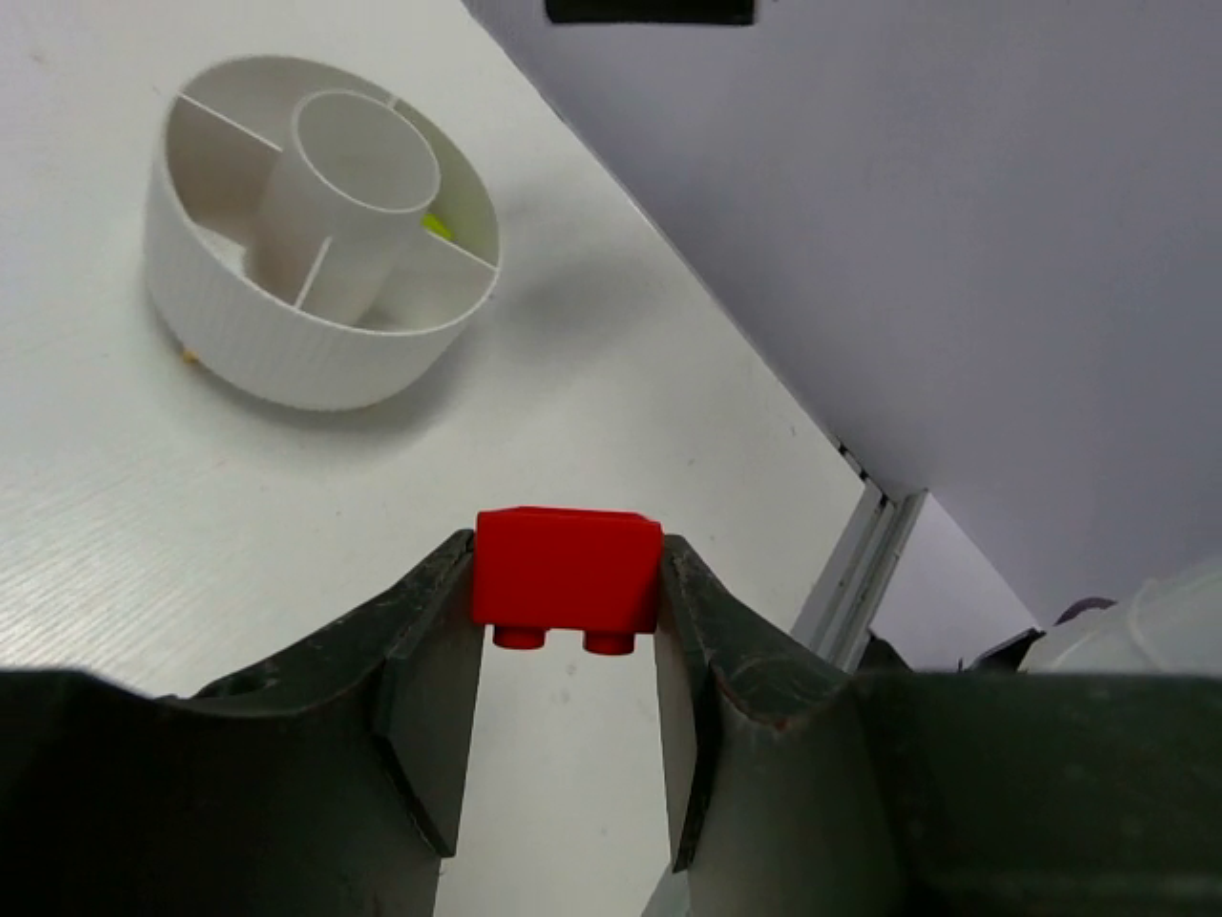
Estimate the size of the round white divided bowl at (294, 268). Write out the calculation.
Real size ≈ 14.3 cm
Edges: (150, 194), (494, 284)
Size in pixels = √((494 - 150)² + (284 - 194)²) = 356 px
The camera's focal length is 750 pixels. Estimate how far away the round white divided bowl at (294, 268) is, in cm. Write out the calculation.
Distance = focal length · real size / size in pixels = 750 · 14.3 / 356 = 30.1 cm
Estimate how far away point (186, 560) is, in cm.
31.7
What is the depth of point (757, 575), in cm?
51.5
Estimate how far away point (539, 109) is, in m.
0.59
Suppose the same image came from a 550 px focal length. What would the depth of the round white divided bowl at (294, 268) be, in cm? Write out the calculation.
Distance = focal length · real size / size in pixels = 550 · 14.3 / 356 = 22.1 cm
